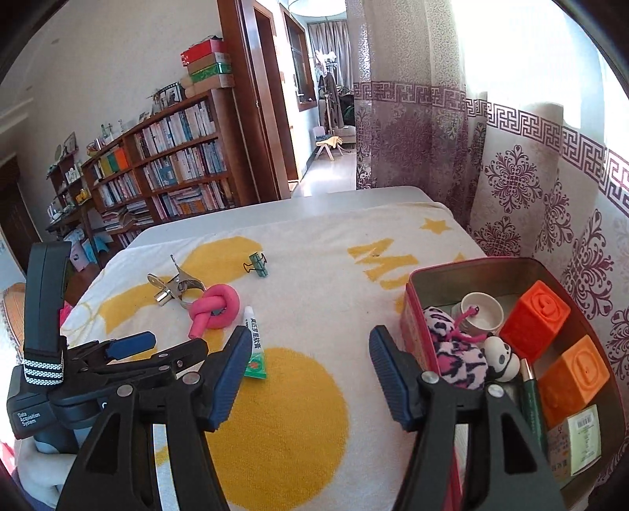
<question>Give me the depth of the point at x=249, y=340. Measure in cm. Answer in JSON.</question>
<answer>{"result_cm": 11.4}</answer>
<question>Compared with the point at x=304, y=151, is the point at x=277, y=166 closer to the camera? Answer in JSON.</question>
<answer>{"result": true}</answer>
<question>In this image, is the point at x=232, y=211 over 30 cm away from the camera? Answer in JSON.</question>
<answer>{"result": true}</answer>
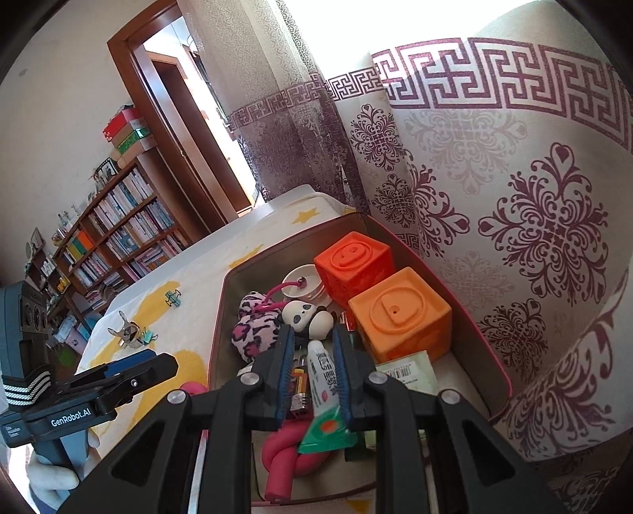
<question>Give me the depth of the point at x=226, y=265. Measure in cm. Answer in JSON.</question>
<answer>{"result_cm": 42.0}</answer>
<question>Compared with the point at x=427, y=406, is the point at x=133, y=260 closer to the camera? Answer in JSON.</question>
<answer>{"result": false}</answer>
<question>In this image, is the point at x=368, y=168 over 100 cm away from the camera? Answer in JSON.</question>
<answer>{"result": false}</answer>
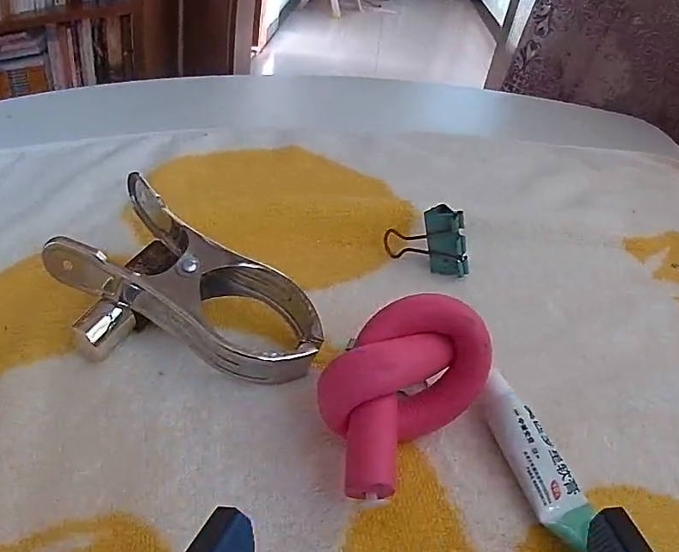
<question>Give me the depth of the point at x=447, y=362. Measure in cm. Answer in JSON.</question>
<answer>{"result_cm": 17.5}</answer>
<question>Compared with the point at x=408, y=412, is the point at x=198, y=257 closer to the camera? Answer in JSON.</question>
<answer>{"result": false}</answer>
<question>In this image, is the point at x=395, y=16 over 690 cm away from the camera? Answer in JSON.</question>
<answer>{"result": false}</answer>
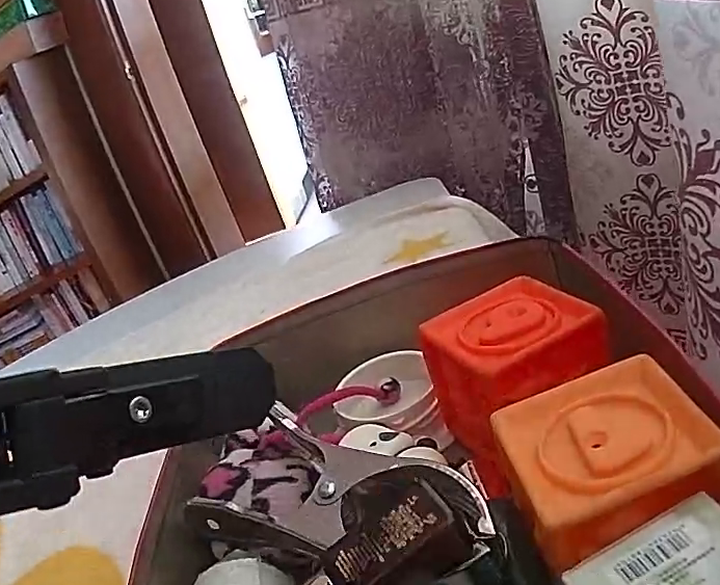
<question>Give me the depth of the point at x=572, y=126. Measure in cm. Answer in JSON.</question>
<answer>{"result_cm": 51.3}</answer>
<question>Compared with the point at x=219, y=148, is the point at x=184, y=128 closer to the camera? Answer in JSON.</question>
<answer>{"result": true}</answer>
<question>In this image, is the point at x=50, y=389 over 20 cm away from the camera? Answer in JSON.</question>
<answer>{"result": false}</answer>
